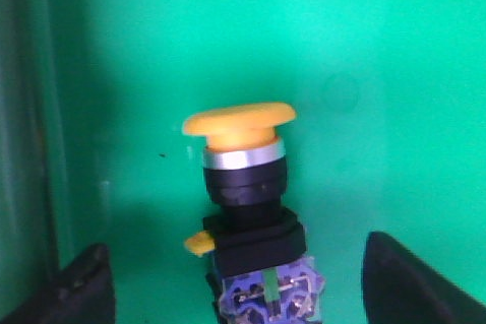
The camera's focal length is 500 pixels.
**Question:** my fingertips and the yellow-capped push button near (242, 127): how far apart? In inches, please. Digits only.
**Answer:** 1.6

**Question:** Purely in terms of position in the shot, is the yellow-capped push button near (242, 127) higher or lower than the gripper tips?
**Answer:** higher

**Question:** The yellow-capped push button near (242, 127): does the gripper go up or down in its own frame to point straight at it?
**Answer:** up

